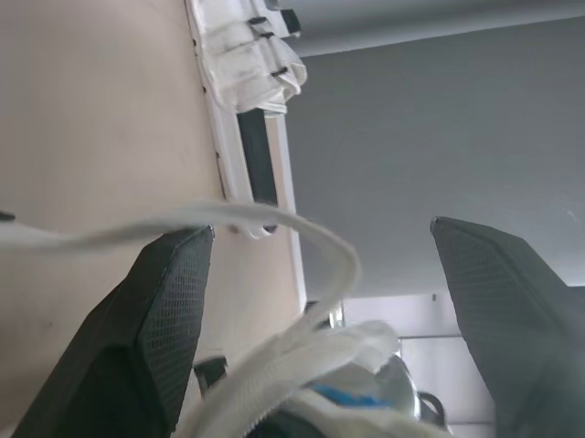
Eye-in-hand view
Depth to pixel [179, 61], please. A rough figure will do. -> Depth: 24 cm.
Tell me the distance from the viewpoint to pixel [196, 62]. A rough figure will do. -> The depth is 26 cm.
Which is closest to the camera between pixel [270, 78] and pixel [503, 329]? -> That's pixel [503, 329].
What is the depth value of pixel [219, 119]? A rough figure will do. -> Looks like 28 cm.
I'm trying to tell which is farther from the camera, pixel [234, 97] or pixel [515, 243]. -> Pixel [234, 97] lies farther out.
